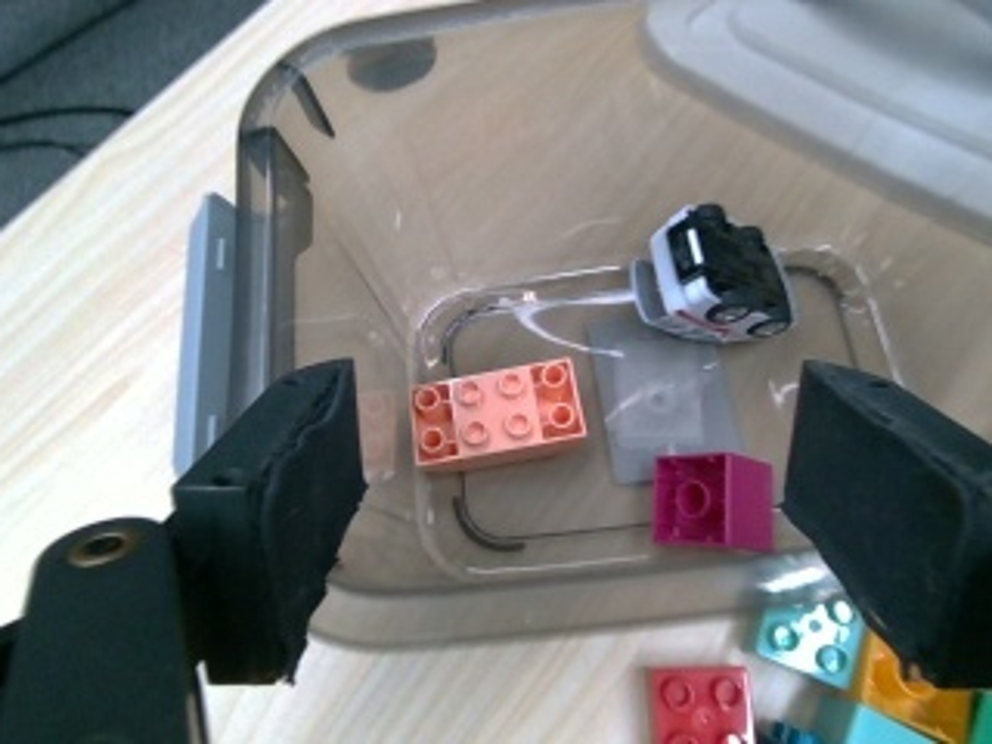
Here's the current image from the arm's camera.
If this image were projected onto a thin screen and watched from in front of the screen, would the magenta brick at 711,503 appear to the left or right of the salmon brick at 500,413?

Right.

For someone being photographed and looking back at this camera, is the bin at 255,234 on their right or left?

Right.

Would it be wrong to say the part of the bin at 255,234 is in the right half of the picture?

Yes.

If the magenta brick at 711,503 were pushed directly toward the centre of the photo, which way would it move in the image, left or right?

Left.

